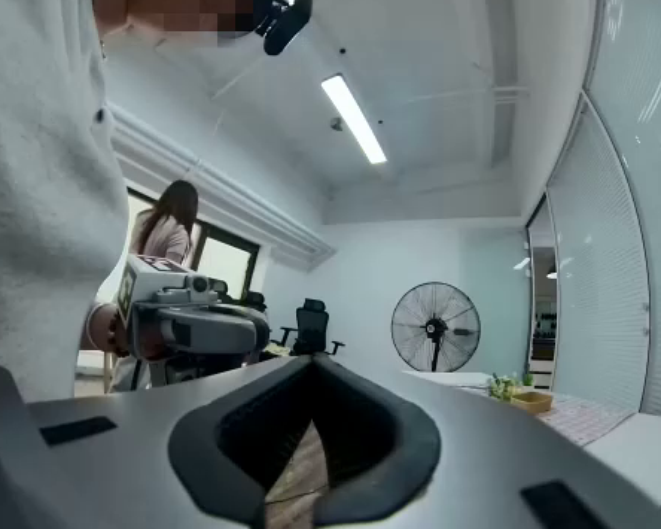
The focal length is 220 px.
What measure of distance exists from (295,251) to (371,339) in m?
1.762

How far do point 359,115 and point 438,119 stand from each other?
1.247 meters

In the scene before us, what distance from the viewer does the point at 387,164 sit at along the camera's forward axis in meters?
3.018

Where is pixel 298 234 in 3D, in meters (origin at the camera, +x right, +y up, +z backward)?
(-0.444, 0.412, -3.081)

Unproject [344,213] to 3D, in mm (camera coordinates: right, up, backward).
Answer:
(246, 858, -3759)

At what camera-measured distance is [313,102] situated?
2233 millimetres

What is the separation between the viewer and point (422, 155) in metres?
2.996

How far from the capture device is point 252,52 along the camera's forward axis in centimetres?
159.7

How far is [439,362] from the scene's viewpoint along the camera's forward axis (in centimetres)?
190.0

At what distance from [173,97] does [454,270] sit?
3.768 meters

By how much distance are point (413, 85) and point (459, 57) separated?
0.566m

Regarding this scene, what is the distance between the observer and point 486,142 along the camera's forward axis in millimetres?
2264

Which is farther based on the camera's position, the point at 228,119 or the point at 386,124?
the point at 386,124

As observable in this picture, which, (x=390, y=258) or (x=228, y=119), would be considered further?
(x=390, y=258)

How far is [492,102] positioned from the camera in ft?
5.602

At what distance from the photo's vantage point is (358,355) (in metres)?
3.050

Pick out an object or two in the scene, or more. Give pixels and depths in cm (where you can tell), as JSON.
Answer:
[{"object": "container", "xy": [533, 400]}, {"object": "standing fan", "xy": [435, 327], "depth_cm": 182.3}]

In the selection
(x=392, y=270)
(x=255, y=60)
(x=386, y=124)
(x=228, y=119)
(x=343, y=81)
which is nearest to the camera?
(x=343, y=81)
